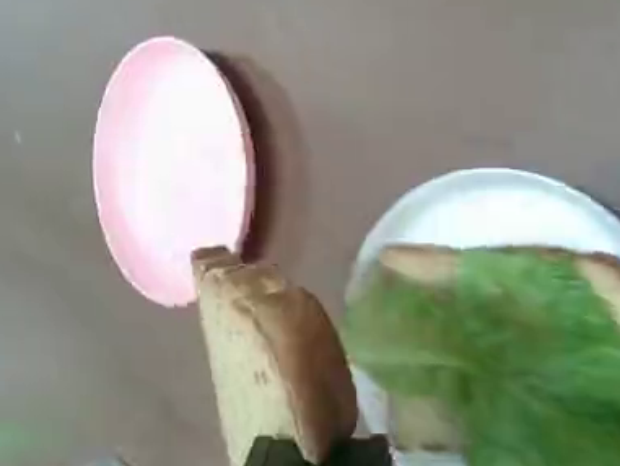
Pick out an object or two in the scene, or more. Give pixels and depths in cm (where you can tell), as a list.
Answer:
- toast slice (274,357)
- white plate (462,207): 32.8 cm

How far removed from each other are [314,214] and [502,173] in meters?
0.144

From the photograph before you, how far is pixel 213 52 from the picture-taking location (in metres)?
0.478

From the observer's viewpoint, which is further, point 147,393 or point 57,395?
point 57,395

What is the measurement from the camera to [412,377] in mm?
313

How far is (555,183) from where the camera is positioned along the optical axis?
285mm

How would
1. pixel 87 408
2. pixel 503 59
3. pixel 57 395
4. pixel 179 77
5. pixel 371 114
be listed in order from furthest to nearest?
pixel 57 395 > pixel 87 408 > pixel 179 77 > pixel 371 114 > pixel 503 59

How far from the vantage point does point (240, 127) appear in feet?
1.374

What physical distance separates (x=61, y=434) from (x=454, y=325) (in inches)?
22.18

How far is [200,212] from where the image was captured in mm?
490

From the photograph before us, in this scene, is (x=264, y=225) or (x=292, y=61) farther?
(x=264, y=225)

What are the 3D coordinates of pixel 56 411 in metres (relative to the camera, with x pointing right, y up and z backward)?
(-0.280, -0.198, -0.709)

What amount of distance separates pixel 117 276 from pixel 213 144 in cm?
19.0

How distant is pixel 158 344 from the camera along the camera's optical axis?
1.819 ft

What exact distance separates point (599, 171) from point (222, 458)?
364mm

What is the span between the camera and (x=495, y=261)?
0.291 metres

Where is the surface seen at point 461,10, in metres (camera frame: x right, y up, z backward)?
(0.080, 0.117, -0.332)

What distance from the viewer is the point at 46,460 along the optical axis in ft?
2.414
